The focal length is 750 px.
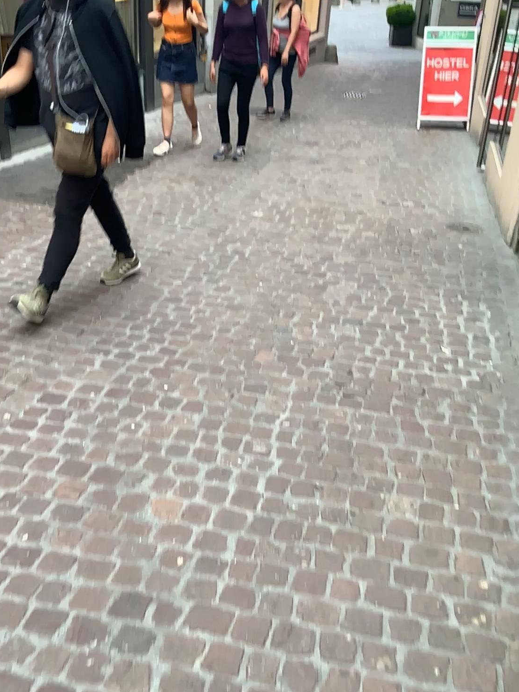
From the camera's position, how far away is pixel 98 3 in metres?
3.30

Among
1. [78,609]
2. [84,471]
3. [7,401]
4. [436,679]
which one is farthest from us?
[7,401]

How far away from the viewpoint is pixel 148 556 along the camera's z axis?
7.01ft

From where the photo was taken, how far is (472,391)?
10.4ft

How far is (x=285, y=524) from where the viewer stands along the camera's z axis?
2.29 meters

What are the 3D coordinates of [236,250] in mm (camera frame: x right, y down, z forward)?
(-146, -600, 4683)

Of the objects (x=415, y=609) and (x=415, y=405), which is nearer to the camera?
(x=415, y=609)

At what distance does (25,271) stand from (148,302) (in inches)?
31.1

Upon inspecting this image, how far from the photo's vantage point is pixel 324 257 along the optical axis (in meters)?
4.63

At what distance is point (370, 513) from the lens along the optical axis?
2356 millimetres

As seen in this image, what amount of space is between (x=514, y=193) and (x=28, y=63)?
10.3ft

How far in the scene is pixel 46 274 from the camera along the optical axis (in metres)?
3.54

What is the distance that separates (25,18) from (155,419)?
2022 mm

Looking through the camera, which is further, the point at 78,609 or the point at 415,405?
the point at 415,405

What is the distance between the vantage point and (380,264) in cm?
457

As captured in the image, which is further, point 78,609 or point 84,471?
point 84,471

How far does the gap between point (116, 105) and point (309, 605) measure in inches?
93.2

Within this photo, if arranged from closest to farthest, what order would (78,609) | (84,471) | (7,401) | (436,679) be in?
(436,679)
(78,609)
(84,471)
(7,401)

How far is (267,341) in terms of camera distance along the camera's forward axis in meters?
3.51

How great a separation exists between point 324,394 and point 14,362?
1.32 m

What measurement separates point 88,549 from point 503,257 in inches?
138

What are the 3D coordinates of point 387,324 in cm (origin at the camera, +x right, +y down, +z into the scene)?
(64, -11, 377)

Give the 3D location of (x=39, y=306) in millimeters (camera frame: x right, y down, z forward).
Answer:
(-1055, -189, 3562)
